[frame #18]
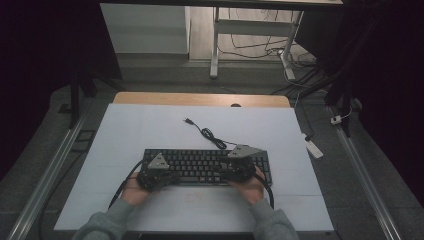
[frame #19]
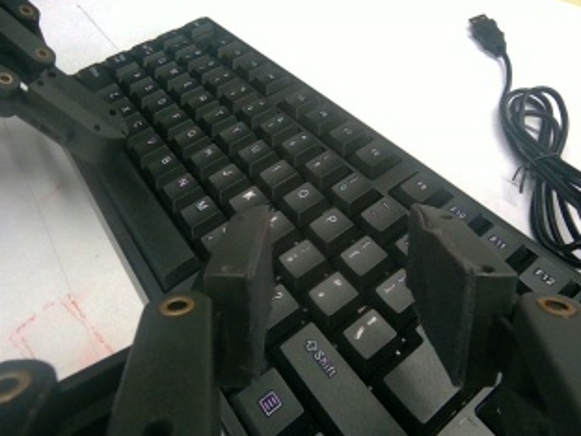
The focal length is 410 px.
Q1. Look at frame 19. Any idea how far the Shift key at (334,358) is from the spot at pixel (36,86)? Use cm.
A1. about 16.1 cm

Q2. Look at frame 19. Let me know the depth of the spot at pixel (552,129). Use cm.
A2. about 20.6 cm

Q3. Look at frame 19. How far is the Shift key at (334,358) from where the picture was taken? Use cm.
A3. about 13.0 cm

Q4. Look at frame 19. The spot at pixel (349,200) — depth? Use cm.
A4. about 16.7 cm

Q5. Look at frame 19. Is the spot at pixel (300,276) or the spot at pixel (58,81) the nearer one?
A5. the spot at pixel (300,276)

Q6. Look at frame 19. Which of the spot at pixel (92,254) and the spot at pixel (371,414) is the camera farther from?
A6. the spot at pixel (92,254)

